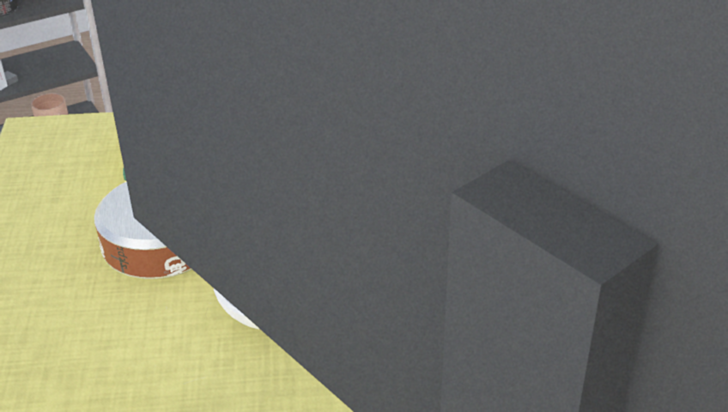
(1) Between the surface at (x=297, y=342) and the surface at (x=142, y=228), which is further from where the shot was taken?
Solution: surface at (x=142, y=228)
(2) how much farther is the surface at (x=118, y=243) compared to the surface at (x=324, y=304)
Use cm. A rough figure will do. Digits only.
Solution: 22
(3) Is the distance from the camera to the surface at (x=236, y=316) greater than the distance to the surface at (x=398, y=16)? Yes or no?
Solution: Yes
